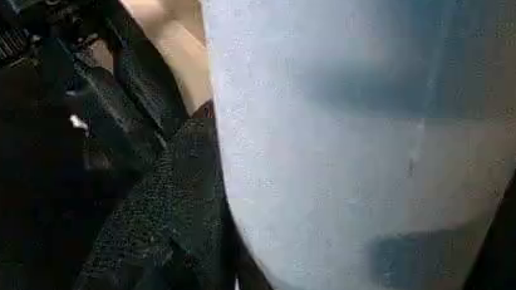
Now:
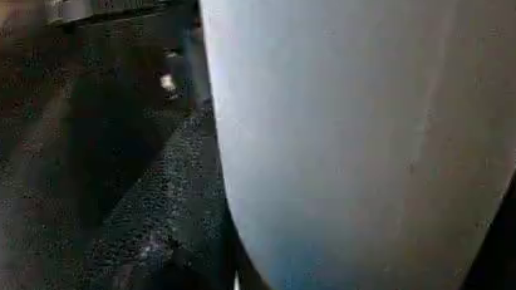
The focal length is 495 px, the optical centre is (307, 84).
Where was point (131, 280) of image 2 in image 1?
on the gripper
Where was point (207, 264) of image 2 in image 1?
on the gripper
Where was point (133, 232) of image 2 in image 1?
on the gripper
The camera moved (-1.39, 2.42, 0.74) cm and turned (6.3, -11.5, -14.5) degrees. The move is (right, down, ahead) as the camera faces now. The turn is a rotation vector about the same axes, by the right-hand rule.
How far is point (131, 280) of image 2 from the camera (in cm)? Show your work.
In image 1: it moves with the camera, so can't triangulate
Depth by eye ≈ 5.7 cm
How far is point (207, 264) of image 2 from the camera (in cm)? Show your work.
In image 1: it moves with the camera, so can't triangulate
Depth by eye ≈ 6.5 cm
